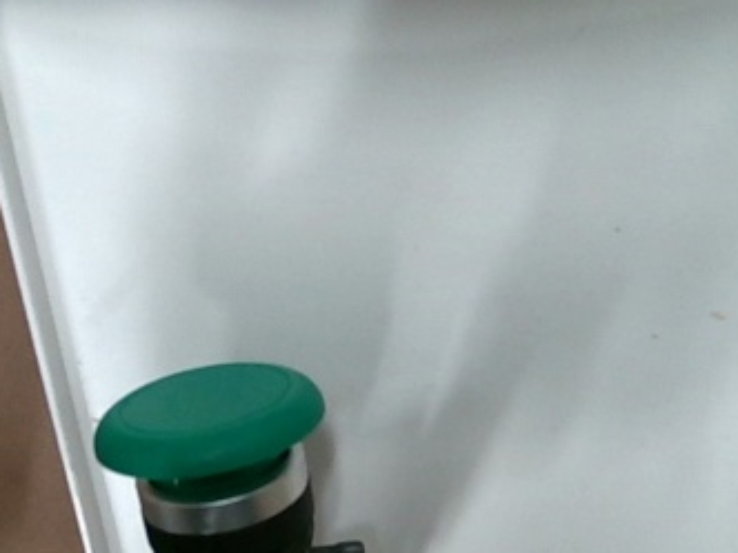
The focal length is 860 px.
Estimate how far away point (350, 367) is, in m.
0.229
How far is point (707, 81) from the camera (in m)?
0.194
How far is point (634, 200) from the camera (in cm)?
20.5
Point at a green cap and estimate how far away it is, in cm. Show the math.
Pixel: (221, 418)
Opposite edges: (94, 441), (324, 401)
Size in pixels = sqrt((324 - 94)^2 + (441 - 401)^2) = 233 px
Physical size ≈ 4.1 cm
Depth = focal length * physical size / size in pixels = 860 * 4.1 / 233 = 15.1 cm
